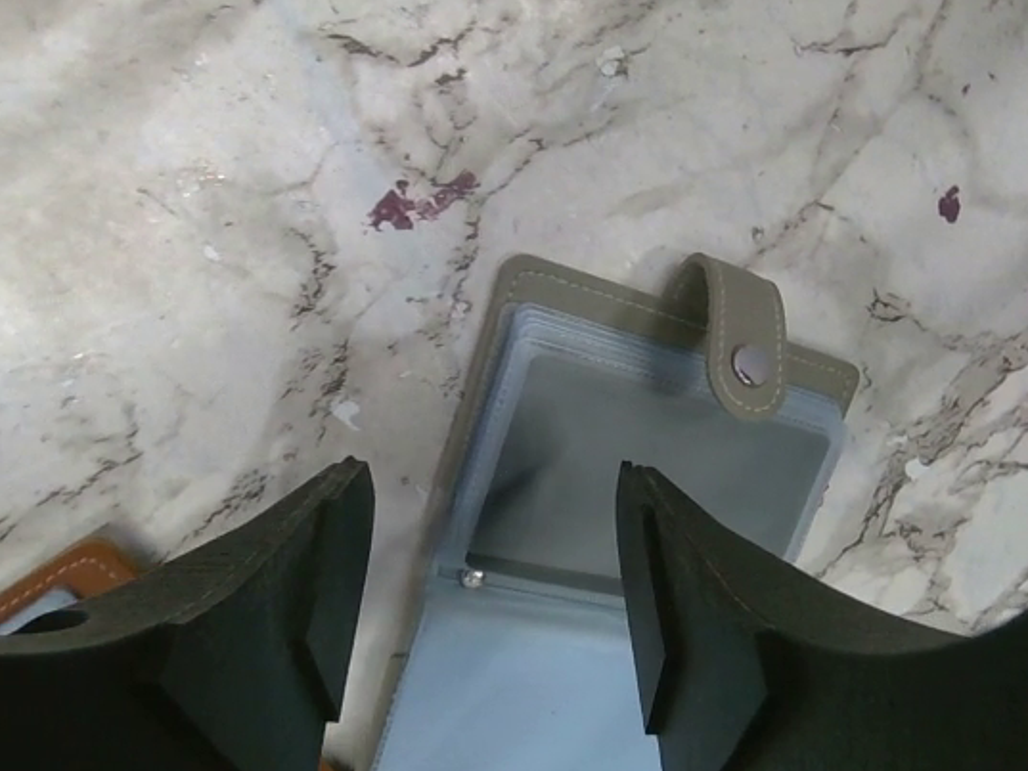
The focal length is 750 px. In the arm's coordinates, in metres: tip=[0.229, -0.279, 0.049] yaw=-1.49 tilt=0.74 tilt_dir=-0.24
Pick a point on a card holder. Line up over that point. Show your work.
Card holder: pixel (514, 737)
Where the gripper would land: (468, 453)
Gap right in the image ~ 0.012 m
Gap up in the image ~ -0.077 m
Image right, in the arm's axes = (cos(yaw), sin(yaw)) = (cos(-1.49), sin(-1.49)) = (0.081, -0.997)
Image up, in the arm's axes = (-sin(yaw), cos(yaw)) = (0.997, 0.081)
Move = gap right * image right + gap up * image up = 0.012 * (0.081, -0.997) + (-0.077) * (0.997, 0.081) = (-0.076, -0.018) m
Target = tip + move = (0.229, -0.279) + (-0.076, -0.018) = (0.153, -0.297) m
Length of the move = sqrt((-0.076)**2 + (-0.018)**2) = 0.078 m
Lined up before the move (within 0.02 m)? 0.078 >= 0.02, so no
